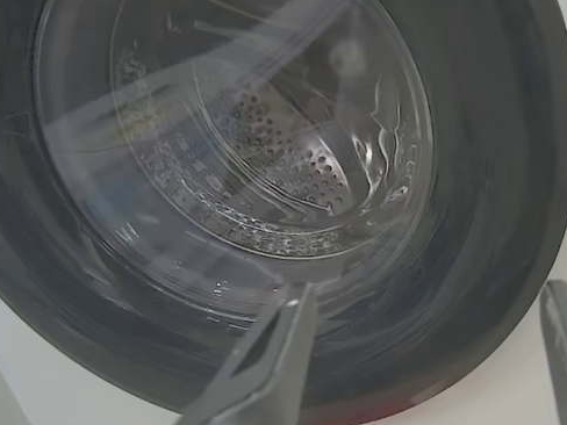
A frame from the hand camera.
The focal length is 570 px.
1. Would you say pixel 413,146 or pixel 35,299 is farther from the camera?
pixel 35,299
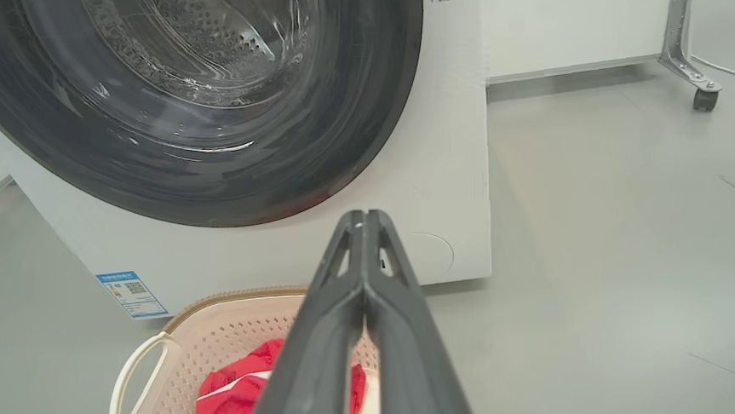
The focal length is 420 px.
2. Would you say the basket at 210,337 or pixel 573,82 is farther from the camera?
pixel 573,82
